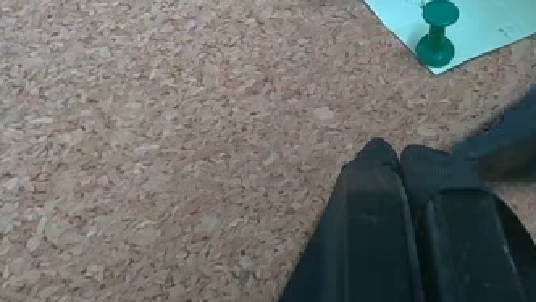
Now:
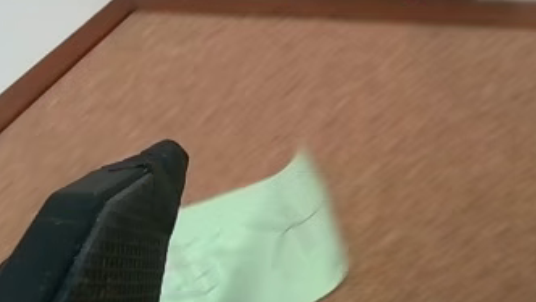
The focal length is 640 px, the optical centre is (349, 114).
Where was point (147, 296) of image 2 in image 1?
on the gripper
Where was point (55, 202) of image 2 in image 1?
on the gripper
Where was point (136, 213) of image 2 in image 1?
on the gripper
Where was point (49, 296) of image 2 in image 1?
on the gripper
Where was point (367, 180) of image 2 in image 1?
out of view
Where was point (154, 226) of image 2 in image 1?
on the gripper
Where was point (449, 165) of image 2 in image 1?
out of view
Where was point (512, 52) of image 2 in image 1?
out of view
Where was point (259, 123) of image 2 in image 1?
out of view
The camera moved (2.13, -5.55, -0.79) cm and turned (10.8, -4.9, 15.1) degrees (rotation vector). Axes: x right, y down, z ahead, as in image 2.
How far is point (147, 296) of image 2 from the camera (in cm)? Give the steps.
Same point in image 1: it moves with the camera, so can't triangulate
Estimated depth ~ 8.6 cm
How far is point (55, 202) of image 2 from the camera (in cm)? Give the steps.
Same point in image 1: it moves with the camera, so can't triangulate
Estimated depth ~ 7.5 cm
